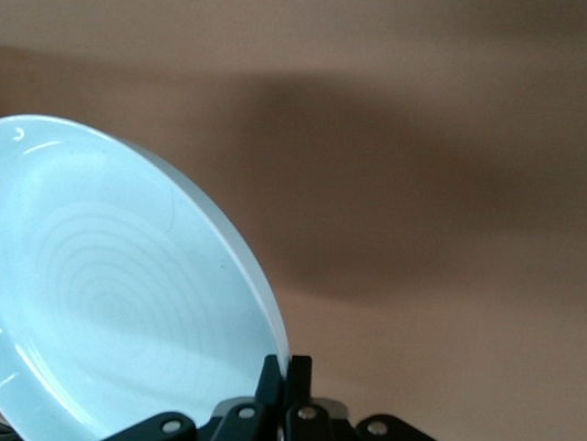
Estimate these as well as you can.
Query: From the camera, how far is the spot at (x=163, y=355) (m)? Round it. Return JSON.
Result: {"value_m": 0.20}
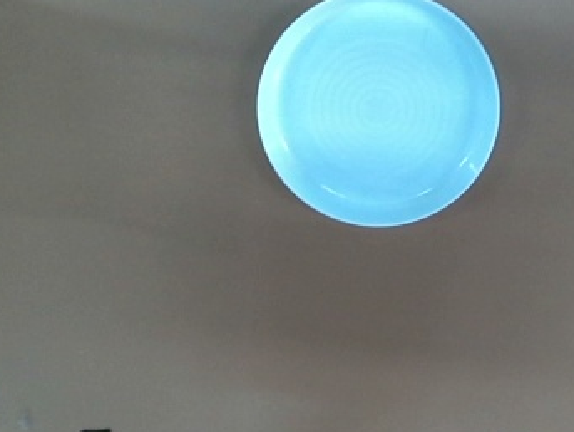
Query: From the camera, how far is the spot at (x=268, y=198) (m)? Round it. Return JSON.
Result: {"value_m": 0.55}
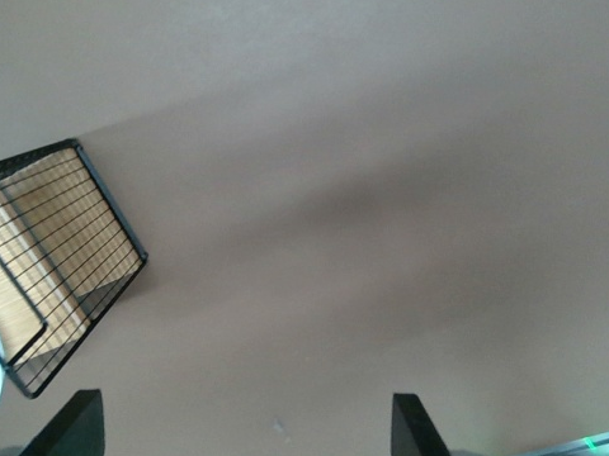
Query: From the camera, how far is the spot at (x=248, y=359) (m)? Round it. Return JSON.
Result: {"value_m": 0.60}
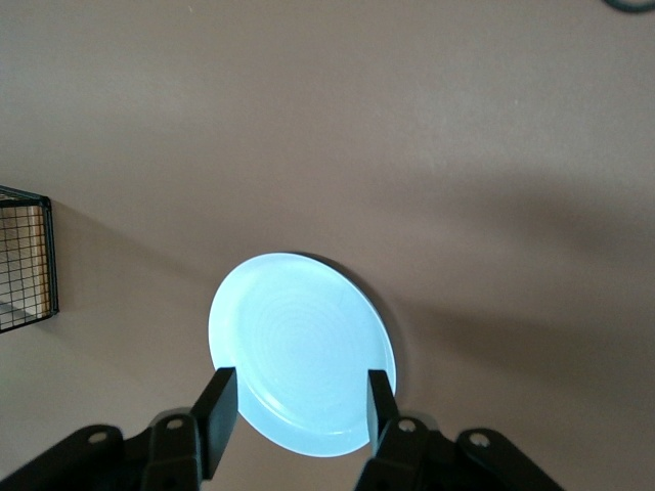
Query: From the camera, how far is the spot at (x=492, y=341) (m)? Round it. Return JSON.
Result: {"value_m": 0.28}
